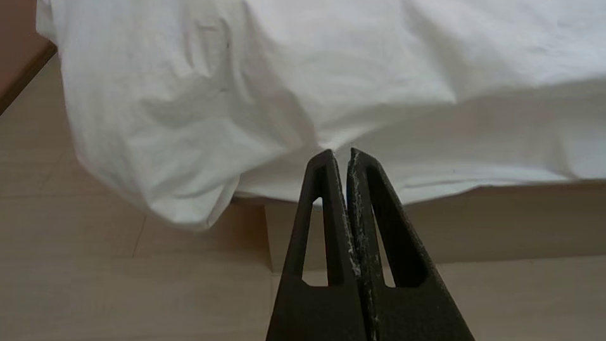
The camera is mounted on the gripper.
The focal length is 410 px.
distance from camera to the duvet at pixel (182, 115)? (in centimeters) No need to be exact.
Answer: Approx. 48 cm
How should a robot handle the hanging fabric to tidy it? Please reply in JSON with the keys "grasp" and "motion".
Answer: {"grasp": "pinch a loose fold near the hanging edge between the two fingers", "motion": "lift gently and lay it back on top, without yanking"}
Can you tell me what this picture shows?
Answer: A dark two-fingered gripper points toward rumpled white fabric hanging over a pale base, with a light wood-look floor below.
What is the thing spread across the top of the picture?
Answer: It is a rumpled white cloth that looks like bedding.
